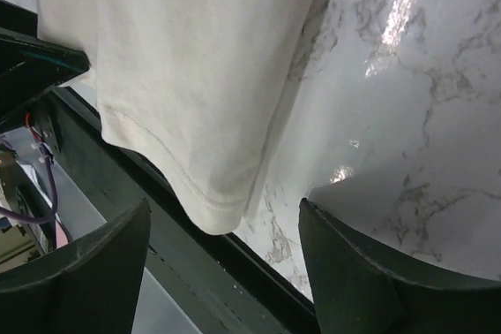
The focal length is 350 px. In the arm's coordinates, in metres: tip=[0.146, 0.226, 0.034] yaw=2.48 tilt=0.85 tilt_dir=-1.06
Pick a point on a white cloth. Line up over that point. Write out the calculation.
White cloth: at (187, 32)
Where the gripper would land: (266, 182)
Gap right in the image ≈ -0.032 m
Gap up in the image ≈ 0.066 m
Image right, in the arm's axes = (cos(yaw), sin(yaw)) = (cos(2.48), sin(2.48)) = (-0.789, 0.614)
Image up, in the arm's axes = (-sin(yaw), cos(yaw)) = (-0.614, -0.789)
Move = gap right · image right + gap up · image up = -0.032 · (-0.789, 0.614) + 0.066 · (-0.614, -0.789) = (-0.015, -0.072) m
New position = tip + move = (0.146, 0.226) + (-0.015, -0.072) = (0.131, 0.154) m
Length of the move = √((-0.015)² + (-0.072)²) = 0.074 m
Lined up already (within 0.02 m)? 0.074 ≥ 0.02, so no
